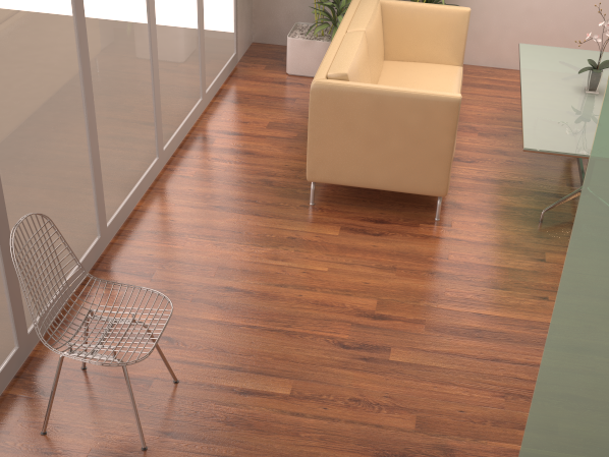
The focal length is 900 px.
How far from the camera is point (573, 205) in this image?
5.76m

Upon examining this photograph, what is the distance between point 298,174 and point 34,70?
231 centimetres

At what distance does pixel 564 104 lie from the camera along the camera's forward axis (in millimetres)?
5726

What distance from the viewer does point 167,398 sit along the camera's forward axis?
4.01 meters

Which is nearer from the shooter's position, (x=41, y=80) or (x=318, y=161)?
(x=41, y=80)

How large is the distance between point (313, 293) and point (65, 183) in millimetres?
1372

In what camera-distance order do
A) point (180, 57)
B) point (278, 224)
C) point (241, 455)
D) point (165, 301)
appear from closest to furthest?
point (241, 455), point (165, 301), point (278, 224), point (180, 57)

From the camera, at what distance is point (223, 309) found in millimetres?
4618

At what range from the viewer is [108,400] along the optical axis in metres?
3.98

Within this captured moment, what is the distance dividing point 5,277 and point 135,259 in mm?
1161

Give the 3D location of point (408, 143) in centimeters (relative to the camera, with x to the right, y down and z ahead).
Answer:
(61, -50, 530)

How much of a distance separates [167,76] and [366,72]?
1267 millimetres

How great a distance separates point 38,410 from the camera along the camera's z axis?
3909 millimetres

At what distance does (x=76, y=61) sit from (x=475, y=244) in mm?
2430

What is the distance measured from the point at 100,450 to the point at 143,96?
7.96 feet

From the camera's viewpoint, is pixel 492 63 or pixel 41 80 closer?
pixel 41 80

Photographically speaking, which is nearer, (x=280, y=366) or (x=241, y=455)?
(x=241, y=455)

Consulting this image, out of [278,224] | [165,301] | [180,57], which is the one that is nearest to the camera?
[165,301]

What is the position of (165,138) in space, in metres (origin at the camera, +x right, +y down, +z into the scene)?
(-0.90, -0.58, 5.96)

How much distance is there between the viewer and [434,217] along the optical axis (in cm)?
555

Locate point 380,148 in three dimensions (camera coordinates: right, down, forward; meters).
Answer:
(0.45, -0.47, 5.35)

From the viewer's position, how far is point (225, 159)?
20.1ft

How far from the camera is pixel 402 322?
15.0 ft
